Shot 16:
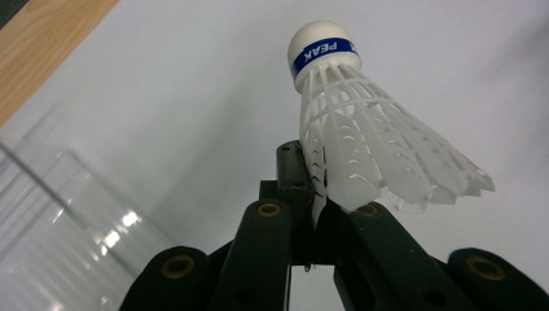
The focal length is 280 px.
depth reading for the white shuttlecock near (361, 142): 74 mm
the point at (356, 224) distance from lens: 69 mm
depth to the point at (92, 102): 263 mm
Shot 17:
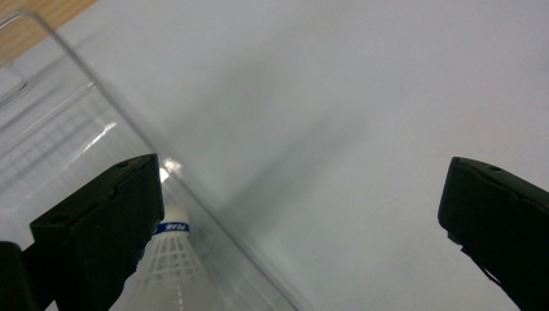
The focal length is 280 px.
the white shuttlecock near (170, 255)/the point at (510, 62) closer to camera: The white shuttlecock near (170, 255)
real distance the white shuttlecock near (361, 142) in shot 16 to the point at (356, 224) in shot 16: 21 mm
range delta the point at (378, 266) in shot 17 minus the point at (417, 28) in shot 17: -44 mm
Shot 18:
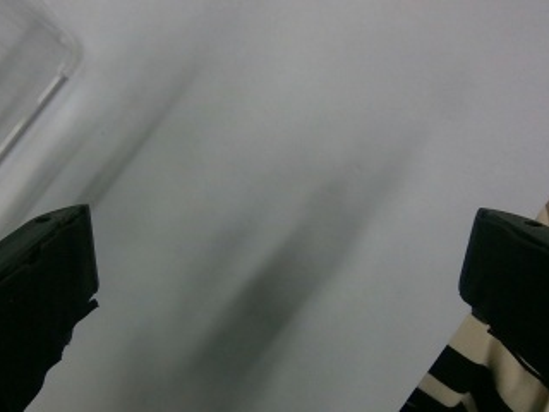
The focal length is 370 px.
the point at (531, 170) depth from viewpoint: 168 mm
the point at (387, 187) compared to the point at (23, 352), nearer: The point at (23, 352)
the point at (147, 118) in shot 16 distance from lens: 259 mm
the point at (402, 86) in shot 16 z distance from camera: 256 mm
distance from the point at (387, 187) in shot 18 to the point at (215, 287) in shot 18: 82 mm
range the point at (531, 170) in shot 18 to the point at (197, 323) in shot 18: 155 mm
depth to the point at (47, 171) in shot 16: 256 mm
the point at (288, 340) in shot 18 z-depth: 153 mm
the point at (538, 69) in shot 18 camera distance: 169 mm
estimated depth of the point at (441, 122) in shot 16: 251 mm
